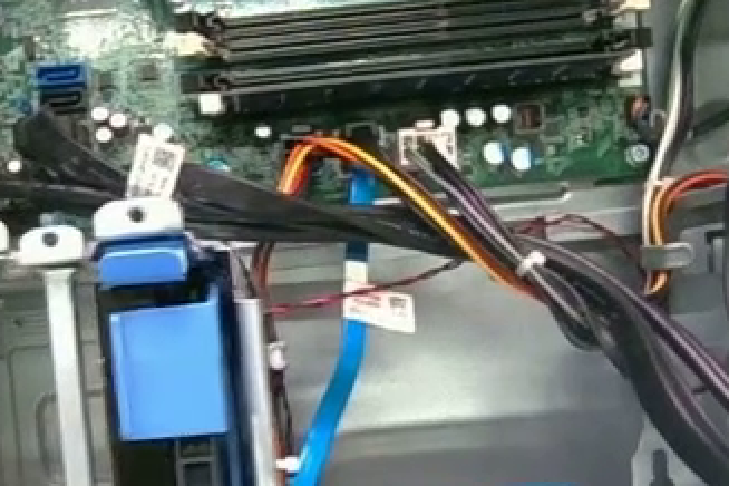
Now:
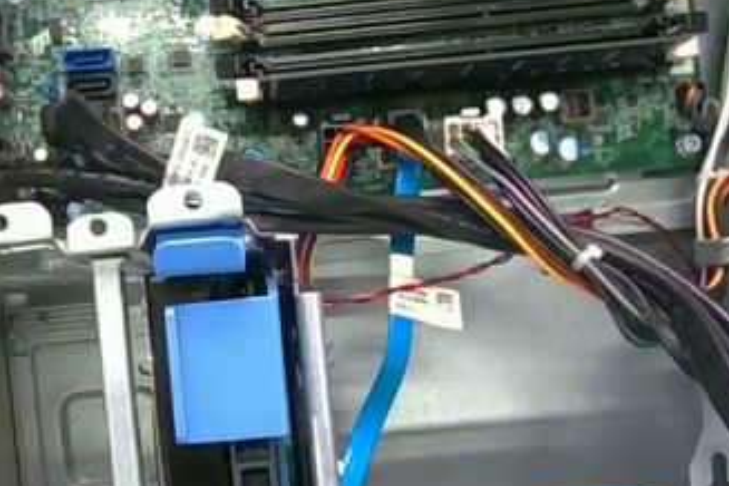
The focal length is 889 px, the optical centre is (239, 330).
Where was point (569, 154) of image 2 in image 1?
[522, 164]
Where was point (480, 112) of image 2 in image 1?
[434, 124]
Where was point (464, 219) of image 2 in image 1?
[414, 227]
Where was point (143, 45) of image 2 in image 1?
[113, 60]
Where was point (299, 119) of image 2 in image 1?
[262, 131]
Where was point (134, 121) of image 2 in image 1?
[104, 134]
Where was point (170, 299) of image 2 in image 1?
[116, 307]
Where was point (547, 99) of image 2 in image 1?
[499, 111]
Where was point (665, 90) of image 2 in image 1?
[614, 102]
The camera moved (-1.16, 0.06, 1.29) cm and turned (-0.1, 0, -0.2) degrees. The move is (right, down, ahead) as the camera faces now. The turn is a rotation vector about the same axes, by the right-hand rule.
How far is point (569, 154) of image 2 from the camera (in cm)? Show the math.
In image 1: (522, 164)
Lens distortion: small
Corrected for the turn = (522, 164) rotated by (0.1, 0, 0.2) degrees = (523, 163)
Shift in x = 523 - 569 = -46 px
Pixels from centre = 523 - 239 = 284 px
Depth = (focal length · move right - pixels from centre · move ahead) / shift = (889 · (-1.16) - 284 · 1.29) / (-46) = (-1031.24 - 366.36) / (-46) = -1397.6 / (-46) = 30.4 cm
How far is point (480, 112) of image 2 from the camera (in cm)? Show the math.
In image 1: (434, 124)
Lens distortion: small
Corrected for the turn = (434, 124) rotated by (0.1, 0, 0.2) degrees = (435, 123)
Shift in x = 435 - 480 = -45 px
Pixels from centre = 435 - 239 = 196 px
Depth = (focal length · move right - pixels from centre · move ahead) / shift = (889 · (-1.16) - 196 · 1.29) / (-45) = (-1031.24 - 252.84) / (-45) = -1284.08 / (-45) = 28.5 cm
